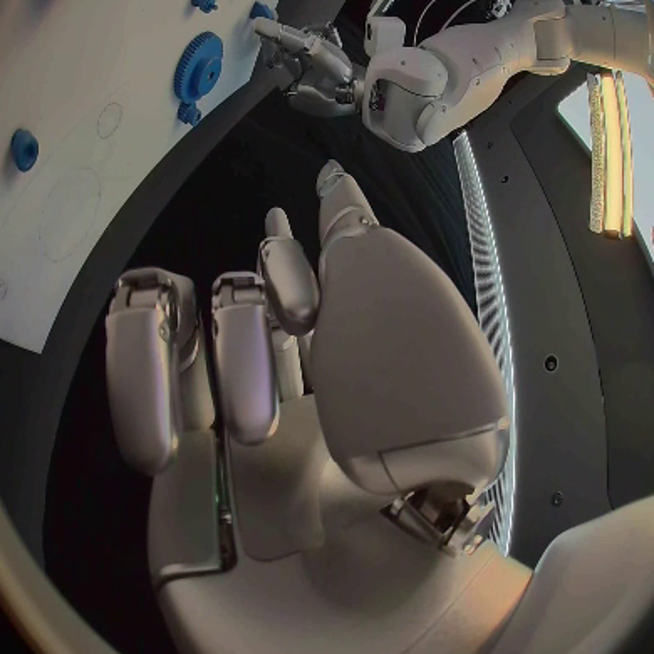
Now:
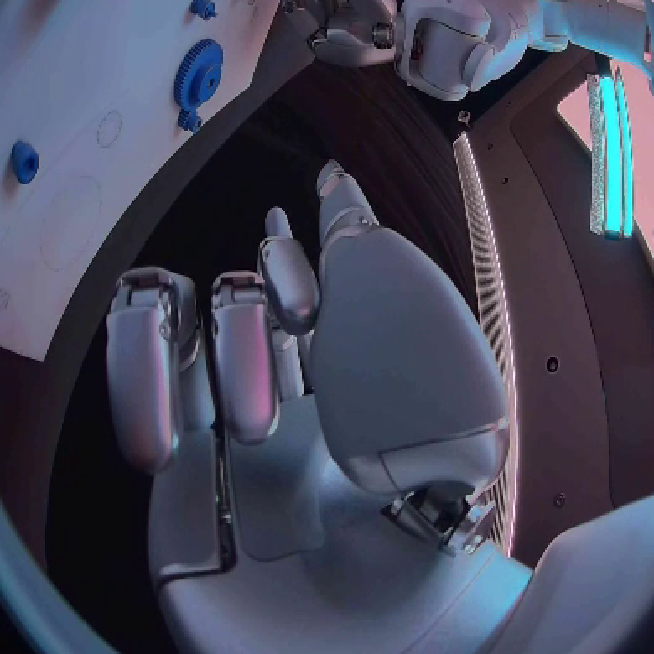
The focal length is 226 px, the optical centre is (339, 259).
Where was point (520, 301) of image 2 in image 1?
[519, 300]
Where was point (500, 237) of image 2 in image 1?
[500, 238]
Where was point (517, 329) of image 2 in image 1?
[515, 327]
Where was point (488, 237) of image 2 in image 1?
[488, 238]
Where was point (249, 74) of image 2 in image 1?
[248, 68]
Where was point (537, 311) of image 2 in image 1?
[536, 309]
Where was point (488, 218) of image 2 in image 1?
[488, 219]
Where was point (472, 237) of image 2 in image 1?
[471, 238]
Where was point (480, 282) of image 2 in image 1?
[479, 280]
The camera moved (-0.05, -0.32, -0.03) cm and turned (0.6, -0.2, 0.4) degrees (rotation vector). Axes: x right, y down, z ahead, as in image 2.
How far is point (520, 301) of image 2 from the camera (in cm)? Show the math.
In image 1: (519, 300)
Lens distortion: too large to triangulate
Depth ≈ 123.0 cm
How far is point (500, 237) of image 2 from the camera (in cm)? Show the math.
In image 1: (500, 238)
Lens distortion: too large to triangulate
Depth ≈ 158.5 cm
